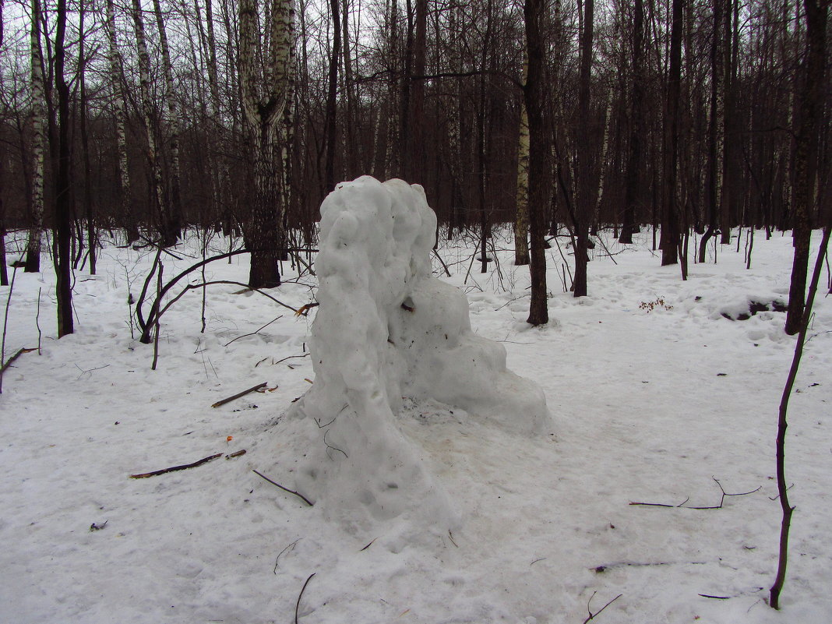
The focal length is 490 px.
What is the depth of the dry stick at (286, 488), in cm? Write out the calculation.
Endpoints: (252, 469), (313, 505)
True span: about 38.8 cm
Span in pixels = sqrt((313 - 252)^2 + (505 - 469)^2) = 71 px
Distance = focal length * true span / span in pixels = 490 * 38.8 / 71 = 267.8 cm
